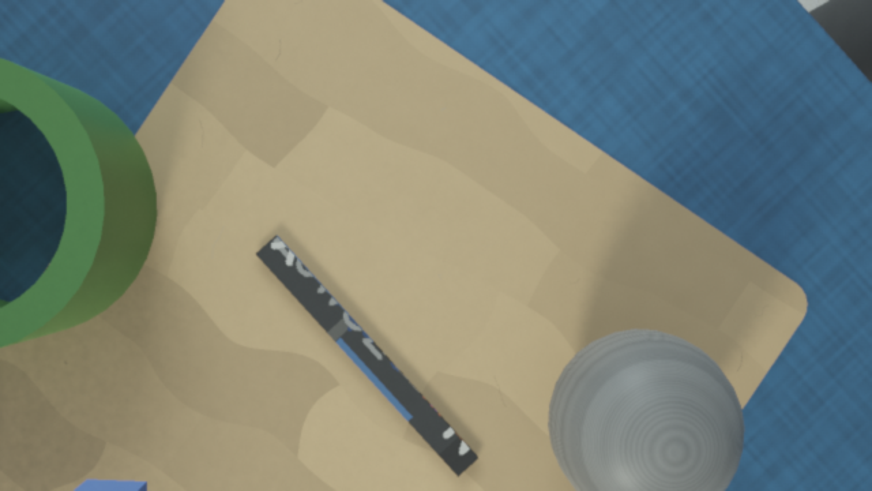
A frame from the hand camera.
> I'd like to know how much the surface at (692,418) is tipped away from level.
23 degrees
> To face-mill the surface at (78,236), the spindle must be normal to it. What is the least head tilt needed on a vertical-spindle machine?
0 degrees
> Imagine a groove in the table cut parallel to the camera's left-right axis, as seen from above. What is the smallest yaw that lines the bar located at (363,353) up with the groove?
48 degrees
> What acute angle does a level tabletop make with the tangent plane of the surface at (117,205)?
90 degrees
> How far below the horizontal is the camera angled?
88 degrees
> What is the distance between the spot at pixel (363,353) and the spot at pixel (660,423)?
5 inches
